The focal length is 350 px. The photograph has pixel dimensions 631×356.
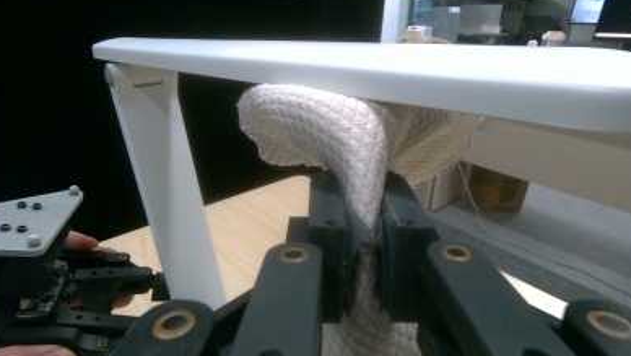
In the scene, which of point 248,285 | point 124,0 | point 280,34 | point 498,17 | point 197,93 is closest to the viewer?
point 248,285

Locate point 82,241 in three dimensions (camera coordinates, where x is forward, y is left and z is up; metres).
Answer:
(0.232, 0.151, -0.041)

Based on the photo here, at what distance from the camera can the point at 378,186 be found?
0.086 meters

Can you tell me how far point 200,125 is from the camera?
109.1 centimetres

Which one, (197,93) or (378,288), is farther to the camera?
(197,93)

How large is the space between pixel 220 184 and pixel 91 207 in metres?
0.386

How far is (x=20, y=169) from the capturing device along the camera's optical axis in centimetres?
77.4

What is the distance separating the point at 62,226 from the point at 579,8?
494.2 centimetres

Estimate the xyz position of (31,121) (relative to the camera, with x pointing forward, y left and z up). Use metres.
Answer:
(0.771, 0.612, 0.123)

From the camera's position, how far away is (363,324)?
3.32 inches

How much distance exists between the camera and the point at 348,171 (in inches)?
3.40

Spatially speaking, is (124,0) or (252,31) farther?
(252,31)

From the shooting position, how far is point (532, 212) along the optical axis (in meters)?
1.922

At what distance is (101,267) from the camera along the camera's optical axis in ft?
0.783

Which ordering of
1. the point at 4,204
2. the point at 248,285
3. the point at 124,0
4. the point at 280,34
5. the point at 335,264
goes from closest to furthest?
the point at 335,264
the point at 4,204
the point at 248,285
the point at 124,0
the point at 280,34

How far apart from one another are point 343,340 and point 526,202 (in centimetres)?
229.0

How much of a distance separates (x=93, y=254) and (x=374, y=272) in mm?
225

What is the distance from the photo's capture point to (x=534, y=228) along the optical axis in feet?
5.829

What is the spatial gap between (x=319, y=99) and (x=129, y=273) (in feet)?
0.703

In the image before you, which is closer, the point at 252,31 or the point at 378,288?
the point at 378,288

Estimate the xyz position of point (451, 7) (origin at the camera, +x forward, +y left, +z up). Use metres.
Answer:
(4.365, -1.711, 2.150)

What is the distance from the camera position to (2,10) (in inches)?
27.90

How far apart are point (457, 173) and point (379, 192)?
2004 millimetres
